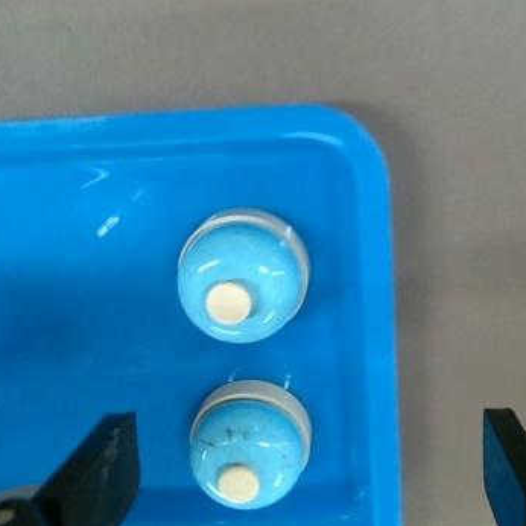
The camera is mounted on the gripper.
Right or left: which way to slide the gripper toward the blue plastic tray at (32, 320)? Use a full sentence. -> For alignment with the blue plastic tray, the direction of travel is left.
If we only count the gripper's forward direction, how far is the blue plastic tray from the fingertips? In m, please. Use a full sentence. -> Projected onto the approach axis, the distance from the fingertips to the blue plastic tray comes to 0.143 m.
